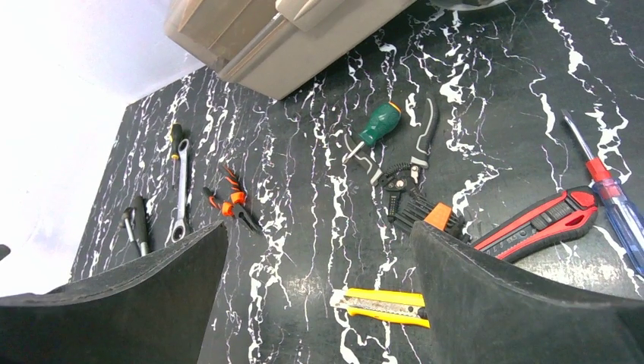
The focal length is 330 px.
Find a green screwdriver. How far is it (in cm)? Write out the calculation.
Pixel: (375, 126)
Edges: (342, 161), (397, 106)
Size in pixels = sqrt((397 - 342)^2 + (161 - 106)^2) = 78 px
Physical size: about 10.4 cm
Depth = focal length * physical size / size in pixels = 330 * 10.4 / 78 = 44.0 cm
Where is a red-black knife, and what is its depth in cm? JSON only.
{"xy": [543, 223], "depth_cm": 29.0}
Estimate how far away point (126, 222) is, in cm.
66.8
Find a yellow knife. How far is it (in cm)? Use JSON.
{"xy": [384, 305], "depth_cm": 34.3}
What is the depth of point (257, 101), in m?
0.618
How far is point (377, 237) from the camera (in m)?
0.390
